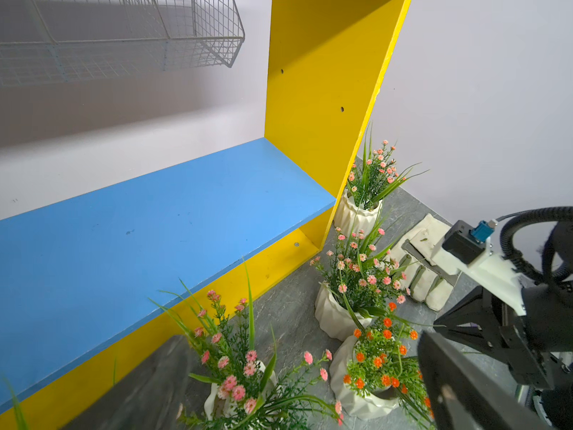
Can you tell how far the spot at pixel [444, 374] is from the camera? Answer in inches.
3.1in

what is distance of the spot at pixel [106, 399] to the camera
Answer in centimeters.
6.3cm

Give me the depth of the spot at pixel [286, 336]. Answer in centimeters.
38.7cm

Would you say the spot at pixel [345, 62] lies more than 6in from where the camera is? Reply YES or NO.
YES

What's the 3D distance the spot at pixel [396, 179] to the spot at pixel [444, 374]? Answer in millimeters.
385mm

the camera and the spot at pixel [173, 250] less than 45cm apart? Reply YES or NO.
YES

